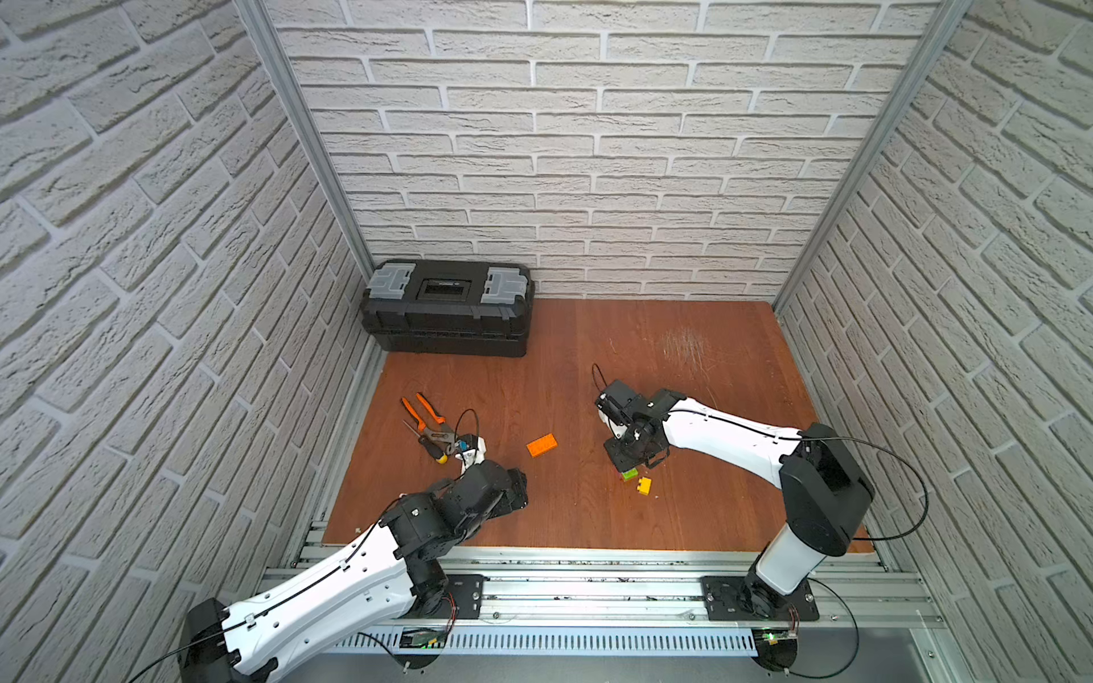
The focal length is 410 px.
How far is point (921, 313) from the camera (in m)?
0.770
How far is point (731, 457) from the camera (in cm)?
54.9
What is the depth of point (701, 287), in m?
1.226
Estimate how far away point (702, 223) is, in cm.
106.3
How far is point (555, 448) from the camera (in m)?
0.950
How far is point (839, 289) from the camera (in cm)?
100.6
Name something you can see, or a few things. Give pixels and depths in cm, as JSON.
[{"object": "orange lego brick", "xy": [547, 442], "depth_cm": 94.7}, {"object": "black plastic toolbox", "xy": [451, 307], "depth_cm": 98.4}]
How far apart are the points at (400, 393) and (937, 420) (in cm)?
111.8
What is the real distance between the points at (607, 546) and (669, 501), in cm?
16.4
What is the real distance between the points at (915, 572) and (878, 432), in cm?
26.5
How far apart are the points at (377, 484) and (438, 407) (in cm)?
21.4
